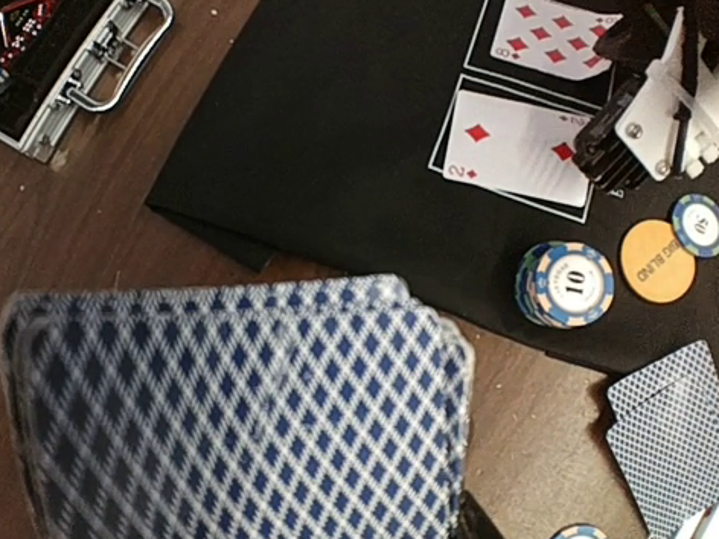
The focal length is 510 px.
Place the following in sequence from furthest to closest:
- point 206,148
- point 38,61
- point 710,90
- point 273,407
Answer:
point 38,61
point 206,148
point 710,90
point 273,407

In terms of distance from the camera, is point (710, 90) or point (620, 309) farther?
point (620, 309)

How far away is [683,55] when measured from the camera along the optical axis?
181 mm

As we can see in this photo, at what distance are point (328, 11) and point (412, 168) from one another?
0.133 m

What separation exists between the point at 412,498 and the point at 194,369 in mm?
37

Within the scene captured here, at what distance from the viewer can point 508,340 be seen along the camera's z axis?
0.268 metres

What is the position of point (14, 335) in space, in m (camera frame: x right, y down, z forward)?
(-0.038, 0.008, 0.048)

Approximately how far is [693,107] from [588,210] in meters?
0.095

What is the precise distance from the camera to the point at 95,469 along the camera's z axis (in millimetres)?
50

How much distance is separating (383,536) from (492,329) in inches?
8.34

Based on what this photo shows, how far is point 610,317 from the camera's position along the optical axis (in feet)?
0.846

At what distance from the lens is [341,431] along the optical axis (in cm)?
6.5

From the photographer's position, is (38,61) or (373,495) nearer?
(373,495)

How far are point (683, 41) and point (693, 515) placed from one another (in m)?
0.249

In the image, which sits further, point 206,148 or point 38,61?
point 38,61

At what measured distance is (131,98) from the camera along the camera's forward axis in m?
0.332

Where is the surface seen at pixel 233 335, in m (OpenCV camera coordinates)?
(-0.015, 0.008, 0.059)

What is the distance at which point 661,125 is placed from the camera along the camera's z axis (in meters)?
0.193

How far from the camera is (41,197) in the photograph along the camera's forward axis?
1.070 feet

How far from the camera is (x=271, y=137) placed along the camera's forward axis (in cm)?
29.7

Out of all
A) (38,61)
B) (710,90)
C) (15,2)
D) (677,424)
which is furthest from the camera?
(15,2)

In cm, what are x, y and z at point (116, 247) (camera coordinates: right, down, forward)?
(-15.9, -1.4, 30.9)

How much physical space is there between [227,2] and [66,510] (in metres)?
0.376
